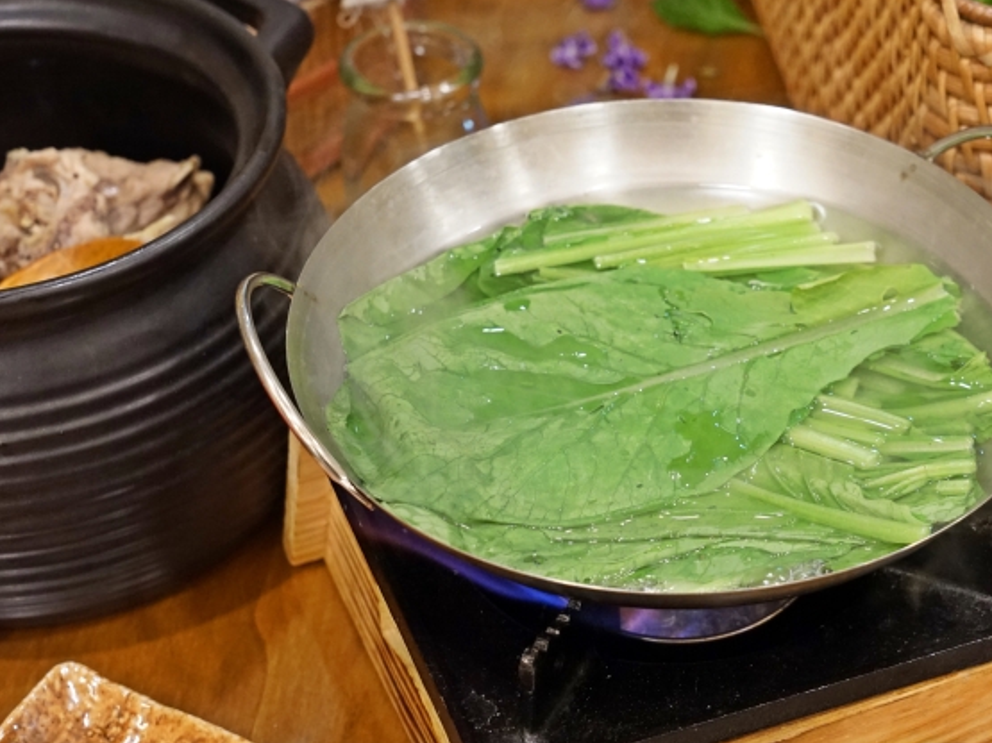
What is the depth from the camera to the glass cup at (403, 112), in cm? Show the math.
Edge pixels: (367, 32), (366, 191)
True size across the line of sight: about 7.1 cm
Size in the image = sqrt((367 - 366)^2 + (191 - 32)^2) = 159 px
Focal length: about 2390 px
Depth = focal length * true size / size in the image = 2390 * 7.1 / 159 = 106.7 cm
